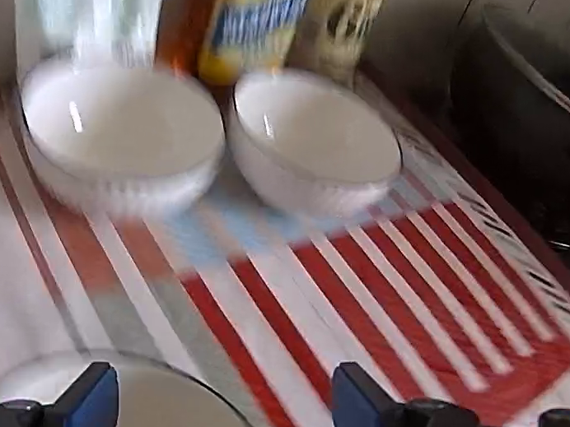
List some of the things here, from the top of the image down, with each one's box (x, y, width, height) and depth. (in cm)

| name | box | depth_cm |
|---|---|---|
| white bowl | [21, 62, 204, 155] | 37.1 |
| white bowl | [228, 71, 174, 147] | 42.4 |
| white plate | [233, 71, 169, 115] | 42.5 |

